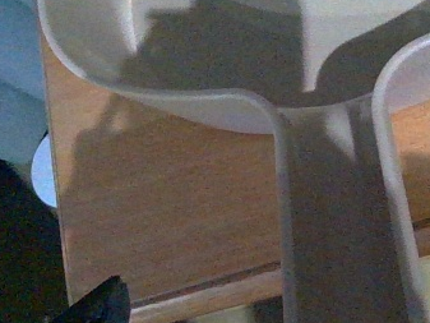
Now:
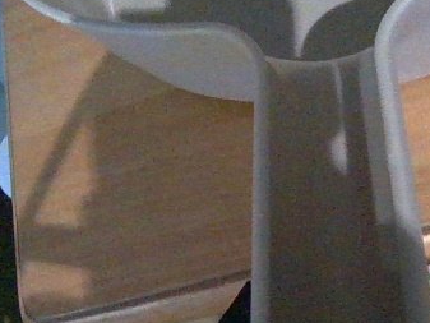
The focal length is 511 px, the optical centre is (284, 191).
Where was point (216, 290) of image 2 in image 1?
[240, 283]
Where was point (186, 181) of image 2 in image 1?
[210, 188]
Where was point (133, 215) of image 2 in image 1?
[165, 219]
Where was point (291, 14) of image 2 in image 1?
[298, 34]
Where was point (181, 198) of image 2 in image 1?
[206, 203]
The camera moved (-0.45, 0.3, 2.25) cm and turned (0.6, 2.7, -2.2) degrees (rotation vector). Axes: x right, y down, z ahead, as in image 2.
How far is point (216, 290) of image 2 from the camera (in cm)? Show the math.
In image 1: (240, 283)
Lens distortion: small
Corrected for the turn = (240, 283) rotated by (-0.6, -2.7, 2.2) degrees = (212, 287)
Parallax in x = 212 - 216 = -4 px, too small to triangulate
Estimated depth ≈ 17.2 cm
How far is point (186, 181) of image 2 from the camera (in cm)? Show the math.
In image 1: (210, 188)
Lens distortion: small
Corrected for the turn = (210, 188) rotated by (-0.6, -2.7, 2.2) degrees = (185, 190)
Parallax in y = 190 - 181 = 9 px, too small to triangulate
Estimated depth ≈ 18.4 cm
